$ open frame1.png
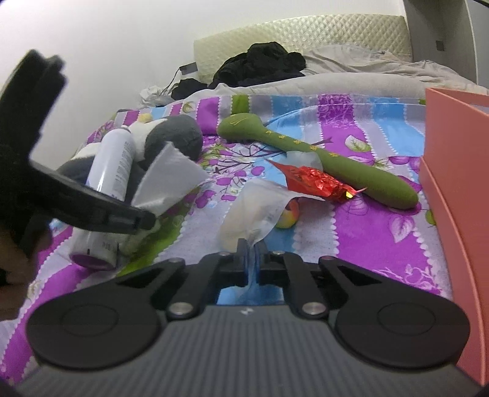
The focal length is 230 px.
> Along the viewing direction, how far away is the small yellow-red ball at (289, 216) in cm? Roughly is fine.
21
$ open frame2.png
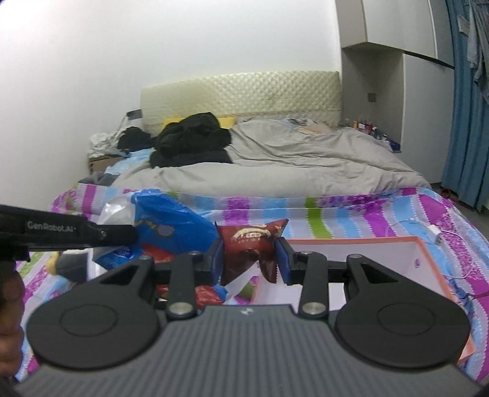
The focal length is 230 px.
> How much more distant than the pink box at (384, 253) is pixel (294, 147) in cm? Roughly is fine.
66
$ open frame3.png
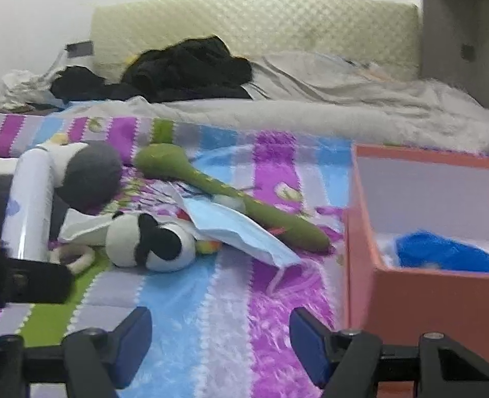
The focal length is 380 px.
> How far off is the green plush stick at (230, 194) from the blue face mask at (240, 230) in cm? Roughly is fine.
13
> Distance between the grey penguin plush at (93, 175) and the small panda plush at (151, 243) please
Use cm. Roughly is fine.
21
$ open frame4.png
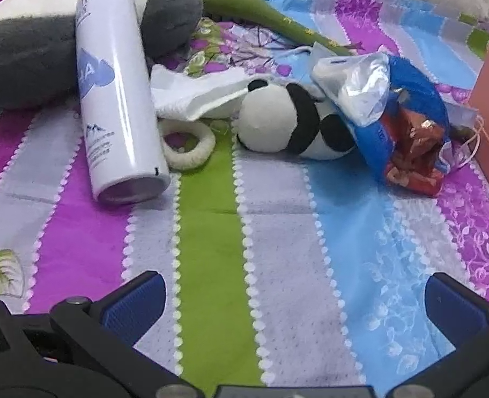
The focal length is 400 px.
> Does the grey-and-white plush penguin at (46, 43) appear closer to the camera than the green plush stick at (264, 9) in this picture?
Yes.
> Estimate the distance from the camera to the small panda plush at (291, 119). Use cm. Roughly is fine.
33
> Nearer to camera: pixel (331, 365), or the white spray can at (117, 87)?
pixel (331, 365)
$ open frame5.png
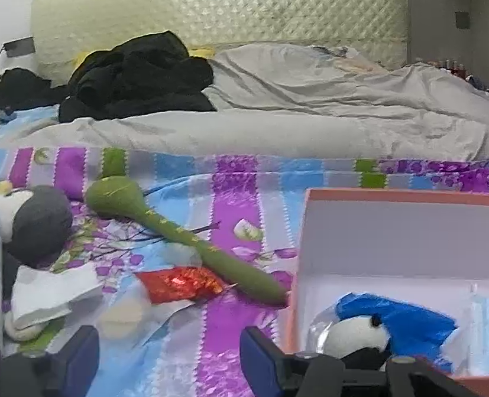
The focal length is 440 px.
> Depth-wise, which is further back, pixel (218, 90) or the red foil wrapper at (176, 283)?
pixel (218, 90)
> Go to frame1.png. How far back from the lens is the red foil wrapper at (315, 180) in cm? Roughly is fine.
23
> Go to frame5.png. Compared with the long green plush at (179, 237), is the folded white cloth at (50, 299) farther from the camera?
No.
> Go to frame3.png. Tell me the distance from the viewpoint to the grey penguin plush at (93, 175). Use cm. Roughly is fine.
53
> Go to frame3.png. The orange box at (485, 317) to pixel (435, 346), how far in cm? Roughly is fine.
13
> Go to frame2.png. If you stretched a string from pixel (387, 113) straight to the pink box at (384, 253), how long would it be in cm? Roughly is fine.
185
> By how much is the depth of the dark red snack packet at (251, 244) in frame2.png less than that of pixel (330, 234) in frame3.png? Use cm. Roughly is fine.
35
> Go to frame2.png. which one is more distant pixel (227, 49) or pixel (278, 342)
pixel (227, 49)
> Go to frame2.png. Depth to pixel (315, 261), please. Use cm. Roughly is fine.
10
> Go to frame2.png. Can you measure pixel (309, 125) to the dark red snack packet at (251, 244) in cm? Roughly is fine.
129
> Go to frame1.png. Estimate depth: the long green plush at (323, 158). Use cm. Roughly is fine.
28
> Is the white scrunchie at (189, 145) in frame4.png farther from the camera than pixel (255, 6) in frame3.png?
No.
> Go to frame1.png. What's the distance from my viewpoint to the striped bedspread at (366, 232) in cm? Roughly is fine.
19
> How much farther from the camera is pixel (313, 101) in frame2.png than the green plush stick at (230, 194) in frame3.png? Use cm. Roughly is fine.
130
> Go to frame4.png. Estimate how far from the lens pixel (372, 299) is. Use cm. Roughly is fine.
26
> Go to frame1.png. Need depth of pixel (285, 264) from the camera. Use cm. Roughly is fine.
10
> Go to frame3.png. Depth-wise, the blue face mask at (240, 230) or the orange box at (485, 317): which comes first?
orange box
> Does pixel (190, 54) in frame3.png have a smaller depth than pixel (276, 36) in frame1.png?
Yes.
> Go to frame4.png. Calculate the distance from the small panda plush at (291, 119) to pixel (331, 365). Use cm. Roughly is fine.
20
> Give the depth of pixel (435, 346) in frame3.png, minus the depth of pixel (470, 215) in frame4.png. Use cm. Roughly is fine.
-22
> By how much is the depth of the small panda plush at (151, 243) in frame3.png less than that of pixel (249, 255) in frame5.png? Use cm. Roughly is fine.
20
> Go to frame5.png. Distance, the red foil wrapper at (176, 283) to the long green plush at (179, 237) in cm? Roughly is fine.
11
